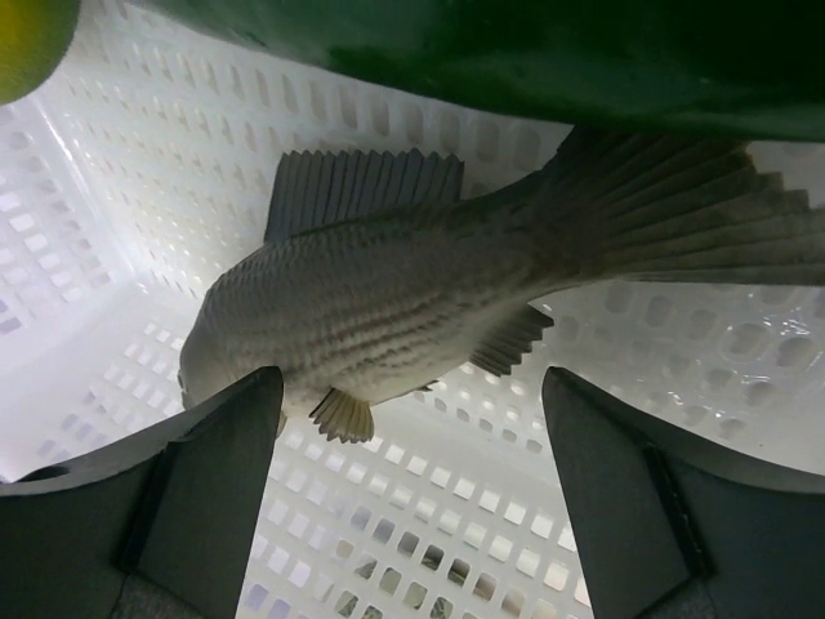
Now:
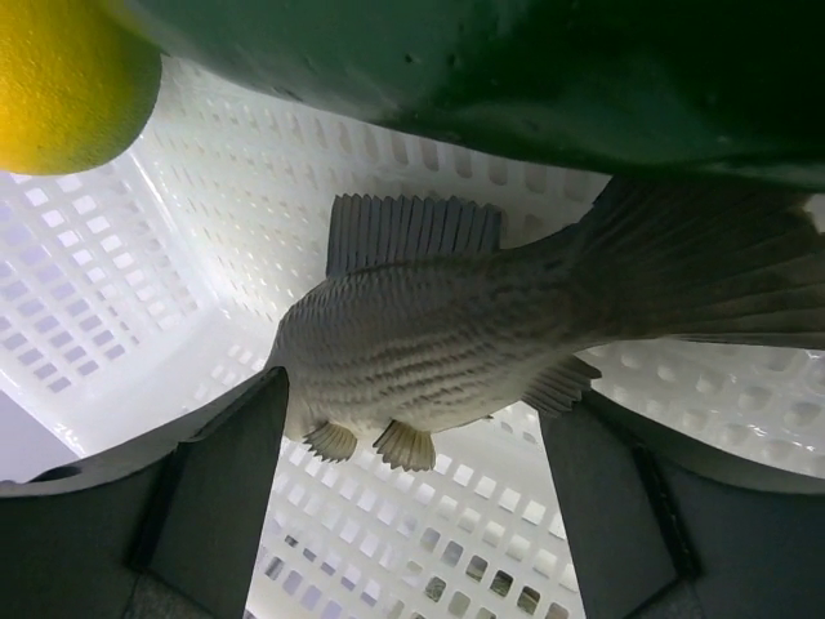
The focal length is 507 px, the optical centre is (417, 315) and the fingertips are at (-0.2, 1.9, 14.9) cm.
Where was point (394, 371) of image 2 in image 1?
[339, 332]
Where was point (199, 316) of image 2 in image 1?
[111, 290]
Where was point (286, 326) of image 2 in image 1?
[216, 295]
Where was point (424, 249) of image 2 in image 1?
[379, 204]
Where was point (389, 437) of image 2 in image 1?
[328, 407]
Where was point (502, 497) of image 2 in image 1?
[433, 474]
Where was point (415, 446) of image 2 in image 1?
[354, 417]
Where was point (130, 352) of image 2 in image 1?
[28, 327]
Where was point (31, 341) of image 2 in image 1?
out of view
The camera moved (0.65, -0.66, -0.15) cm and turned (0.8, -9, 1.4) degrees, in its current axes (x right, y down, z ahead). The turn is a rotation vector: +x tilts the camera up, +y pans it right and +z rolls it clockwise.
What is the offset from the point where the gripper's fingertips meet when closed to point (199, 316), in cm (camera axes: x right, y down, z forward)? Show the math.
Same point in image 1: (111, 290)
Lens distortion: small, but the parallax is too slight for a reliable depth
Depth by eye ~ 28.1 cm
Right of the camera = (x - centre x) * depth / focal length = (199 - 417) * 28.1 / 507 = -12.1 cm
Down from the camera = (y - centre y) * depth / focal length = (316 - 315) * 28.1 / 507 = 0.1 cm
From the fingertips = (right, down, depth) - fingertips = (-12.1, 0.1, 28.1) - (-0.2, 1.9, 14.9) = (-11.9, -1.8, 13.2) cm
Would closing now pinch that exact spot? no
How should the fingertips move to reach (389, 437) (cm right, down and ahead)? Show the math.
Same point in image 1: (328, 407)
Lens distortion: small
Without the rotation = (328, 407) rotated by (-0.8, 9, -1.4) degrees = (411, 414)
Disparity in y = 414 - 437 = -23 px
Pixels from centre = 414 - 315 = 99 px
Depth = (focal length * move down - pixels from centre * move ahead) / disparity = (507 * (-0.66) - 99 * (-0.15)) / (-23) = (-334.62 - (-14.85)) / (-23) = -319.77 / (-23) = 13.9 cm
Right of the camera = (x - centre x) * depth / focal length = (389 - 417) * 13.9 / 507 = -0.8 cm
Down from the camera = (y - centre y) * depth / focal length = (437 - 315) * 13.9 / 507 = 3.3 cm
From the fingertips = (right, down, depth) - fingertips = (-0.8, 3.3, 13.9) - (-0.2, 1.9, 14.9) = (-0.6, 1.4, -1.0) cm
Would closing now pinch that exact spot? yes
